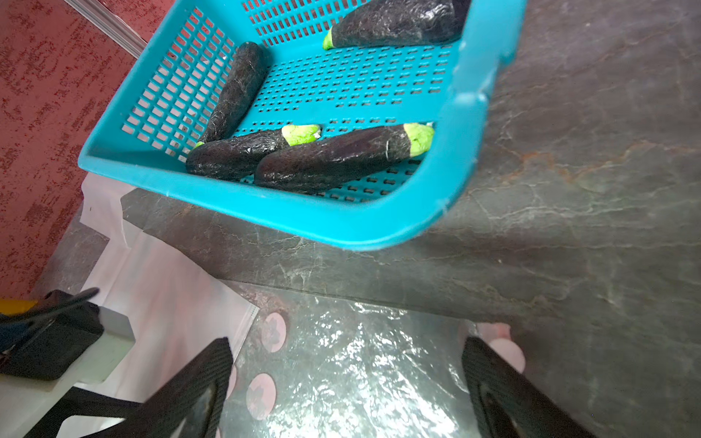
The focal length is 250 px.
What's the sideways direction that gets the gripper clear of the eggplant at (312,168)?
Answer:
right
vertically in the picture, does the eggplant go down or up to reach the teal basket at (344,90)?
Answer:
up
